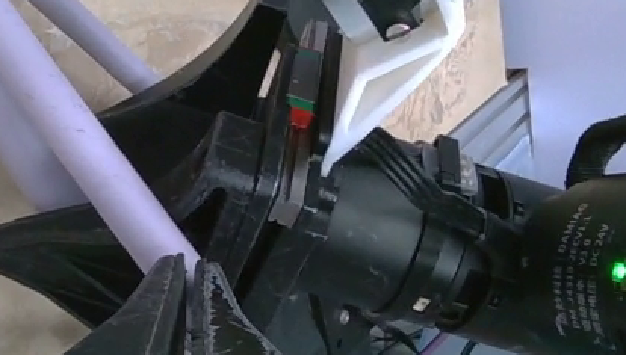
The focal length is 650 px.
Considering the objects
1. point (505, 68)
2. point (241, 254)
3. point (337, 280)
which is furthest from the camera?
point (505, 68)

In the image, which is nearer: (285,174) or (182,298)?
(182,298)

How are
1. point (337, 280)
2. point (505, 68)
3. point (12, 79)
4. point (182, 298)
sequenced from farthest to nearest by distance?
point (505, 68) → point (337, 280) → point (12, 79) → point (182, 298)

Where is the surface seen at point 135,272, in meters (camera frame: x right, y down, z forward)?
(-0.053, 0.028, 0.189)

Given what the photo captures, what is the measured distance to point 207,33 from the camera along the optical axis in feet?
1.13

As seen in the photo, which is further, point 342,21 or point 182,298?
point 342,21

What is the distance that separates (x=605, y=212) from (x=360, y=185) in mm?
60

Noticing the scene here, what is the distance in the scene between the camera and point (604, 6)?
0.63 m

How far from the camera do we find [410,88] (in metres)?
0.16

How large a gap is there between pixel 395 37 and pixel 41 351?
22.0cm

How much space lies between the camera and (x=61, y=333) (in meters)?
0.29

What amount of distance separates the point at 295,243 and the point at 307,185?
0.02 m

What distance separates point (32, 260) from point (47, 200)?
0.070 feet

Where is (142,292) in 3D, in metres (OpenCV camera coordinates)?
(-0.031, 0.021, 0.114)

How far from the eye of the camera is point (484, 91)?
2.120ft

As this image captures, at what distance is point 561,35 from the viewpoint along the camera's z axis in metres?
0.67

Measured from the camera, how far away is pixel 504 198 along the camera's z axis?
0.655ft

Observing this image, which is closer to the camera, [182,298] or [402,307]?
[182,298]

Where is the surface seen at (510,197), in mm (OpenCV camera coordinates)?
(56, 6, 199)

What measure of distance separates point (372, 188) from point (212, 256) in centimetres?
4.9

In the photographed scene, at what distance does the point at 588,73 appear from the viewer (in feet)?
2.20

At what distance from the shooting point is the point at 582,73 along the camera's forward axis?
672mm

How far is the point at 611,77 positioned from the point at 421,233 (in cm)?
54.2
